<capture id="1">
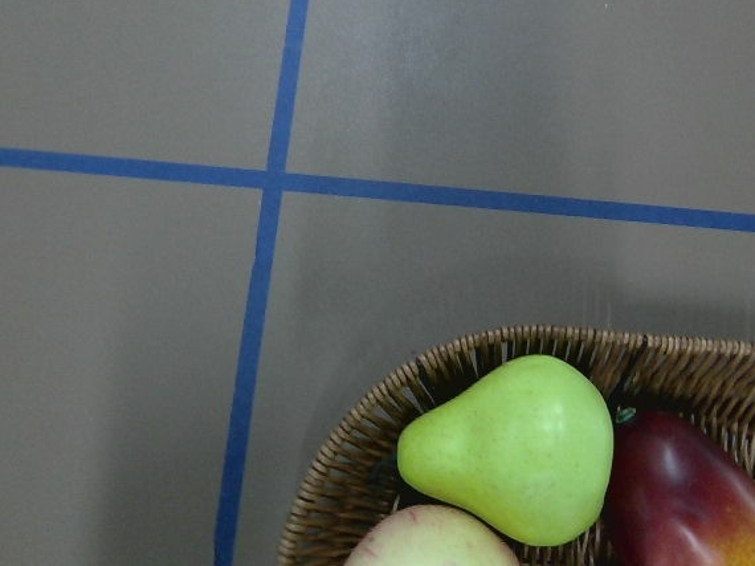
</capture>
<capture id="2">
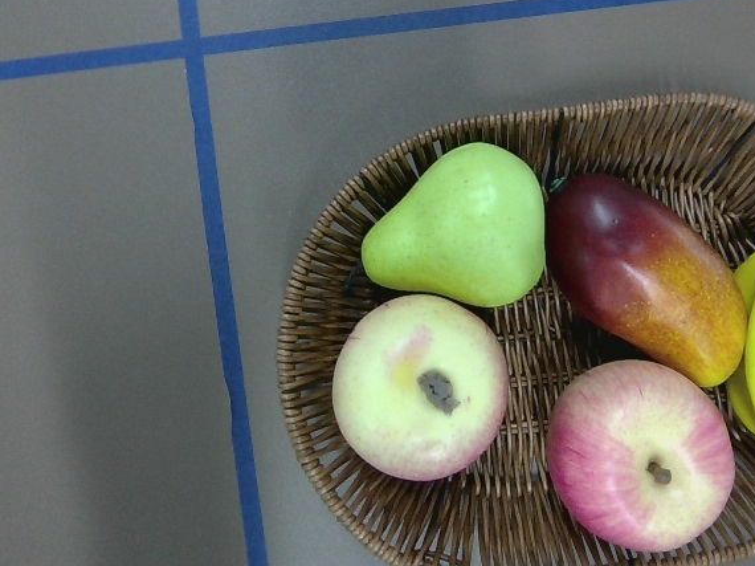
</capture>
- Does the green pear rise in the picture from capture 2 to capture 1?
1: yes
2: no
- 2: no
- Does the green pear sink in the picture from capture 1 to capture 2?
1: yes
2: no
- 2: no
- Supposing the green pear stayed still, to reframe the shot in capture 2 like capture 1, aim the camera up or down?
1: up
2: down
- 1: up
